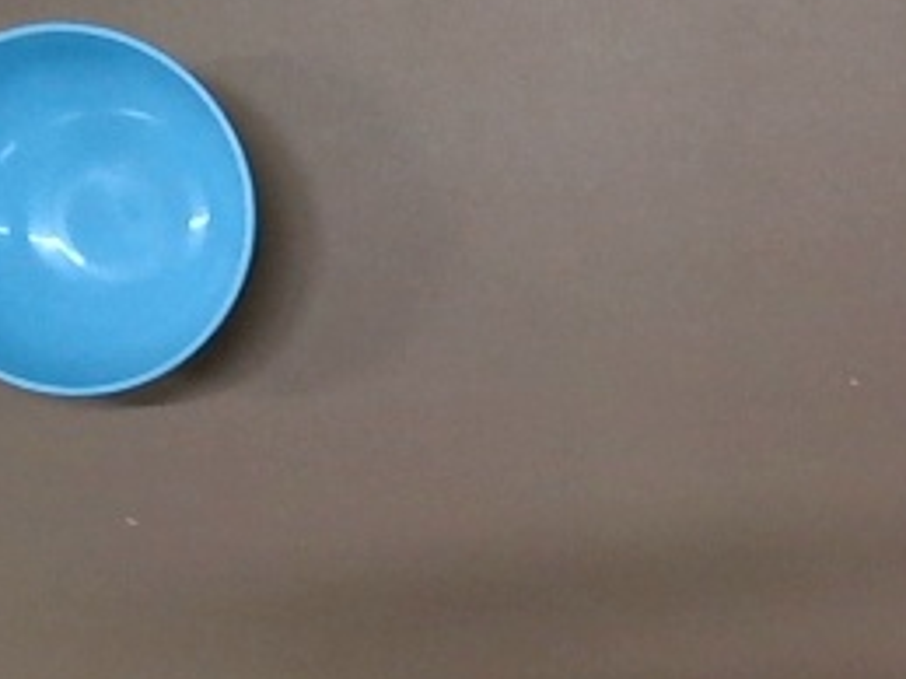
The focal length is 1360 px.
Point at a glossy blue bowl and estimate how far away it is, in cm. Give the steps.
Location: (64, 180)
Opposite edges: (68, 26), (68, 393)
Span in pixels = 393 − 26 = 367 px
Actual span ≈ 13.4 cm
Distance from the camera = focal length × actual span / span in pixels = 1360 × 13.4 / 367 = 49.7 cm
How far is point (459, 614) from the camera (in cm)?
56.2
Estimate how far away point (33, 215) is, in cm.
52.5
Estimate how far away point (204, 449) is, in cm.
55.2
